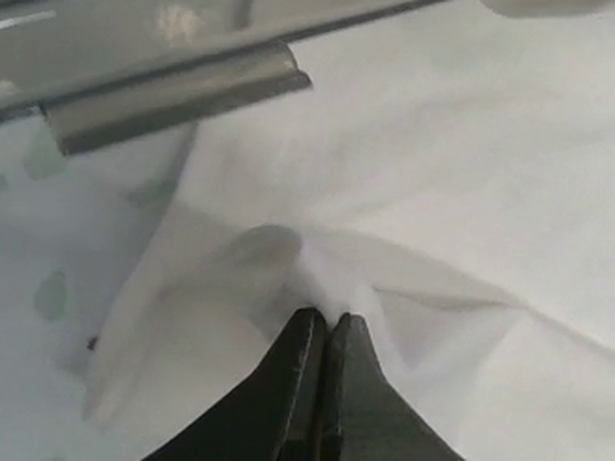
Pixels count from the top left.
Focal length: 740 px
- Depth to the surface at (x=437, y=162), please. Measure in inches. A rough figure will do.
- about 9 in
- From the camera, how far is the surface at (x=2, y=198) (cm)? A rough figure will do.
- about 18 cm
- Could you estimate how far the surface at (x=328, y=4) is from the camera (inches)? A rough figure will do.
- about 4 in
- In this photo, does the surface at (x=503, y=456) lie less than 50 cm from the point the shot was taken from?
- yes
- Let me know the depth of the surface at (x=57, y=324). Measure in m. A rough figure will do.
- about 0.19 m
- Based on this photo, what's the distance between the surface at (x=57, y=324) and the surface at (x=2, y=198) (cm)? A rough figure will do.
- about 4 cm
